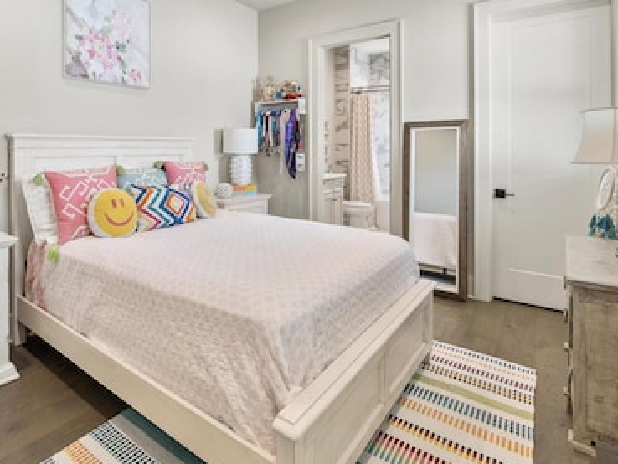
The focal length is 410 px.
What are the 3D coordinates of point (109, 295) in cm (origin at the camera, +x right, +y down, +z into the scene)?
(-92, 29, 178)

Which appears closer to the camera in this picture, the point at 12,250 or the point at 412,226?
the point at 12,250

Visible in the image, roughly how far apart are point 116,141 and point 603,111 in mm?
3032

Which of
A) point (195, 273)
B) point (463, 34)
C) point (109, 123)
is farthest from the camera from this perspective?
point (463, 34)

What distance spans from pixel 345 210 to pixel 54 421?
3.75 meters

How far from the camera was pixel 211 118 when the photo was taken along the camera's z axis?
12.7ft

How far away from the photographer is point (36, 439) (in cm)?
170

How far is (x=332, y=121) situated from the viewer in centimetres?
544

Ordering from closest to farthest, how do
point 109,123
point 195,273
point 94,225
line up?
point 195,273, point 94,225, point 109,123

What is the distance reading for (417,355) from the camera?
2404mm

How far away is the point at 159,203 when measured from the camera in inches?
102

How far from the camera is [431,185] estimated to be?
3767mm

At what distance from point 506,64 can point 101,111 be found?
3.19 meters

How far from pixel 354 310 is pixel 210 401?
674 millimetres

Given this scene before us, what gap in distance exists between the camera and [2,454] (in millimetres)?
1597

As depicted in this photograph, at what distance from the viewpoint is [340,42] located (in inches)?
155

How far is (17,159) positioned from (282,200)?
269 centimetres

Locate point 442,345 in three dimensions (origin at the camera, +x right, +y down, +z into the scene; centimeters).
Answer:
(79, 69, 286)

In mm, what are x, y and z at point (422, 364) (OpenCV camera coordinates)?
(605, 732, 2602)

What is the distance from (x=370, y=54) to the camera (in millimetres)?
5755

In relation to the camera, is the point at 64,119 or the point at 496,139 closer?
the point at 64,119

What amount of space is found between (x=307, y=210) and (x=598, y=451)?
2838 mm
